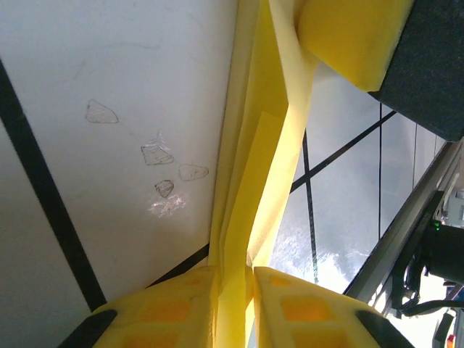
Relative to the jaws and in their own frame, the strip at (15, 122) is 4 cm left, 6 cm up and 2 cm back.
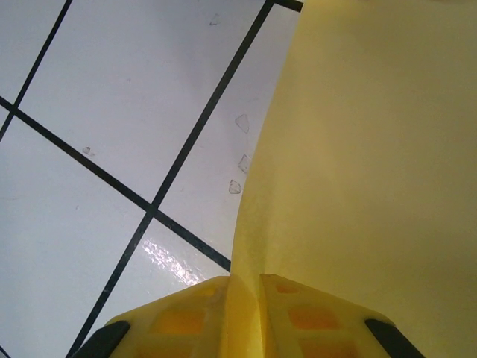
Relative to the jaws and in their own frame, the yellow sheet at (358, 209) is 4 cm right, 2 cm up and 2 cm forward.
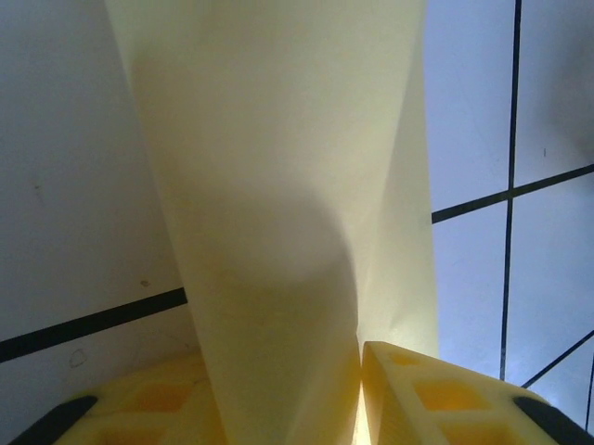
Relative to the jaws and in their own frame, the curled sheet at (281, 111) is 0 cm left, 6 cm up and 2 cm forward.
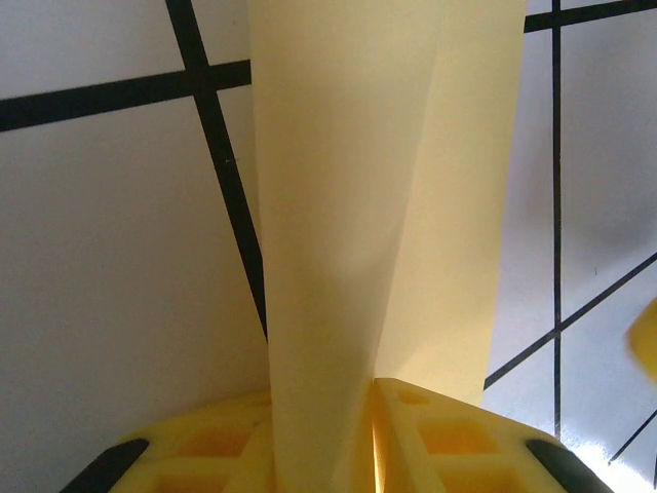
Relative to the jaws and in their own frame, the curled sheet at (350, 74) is 0 cm right, 7 cm up and 1 cm forward.
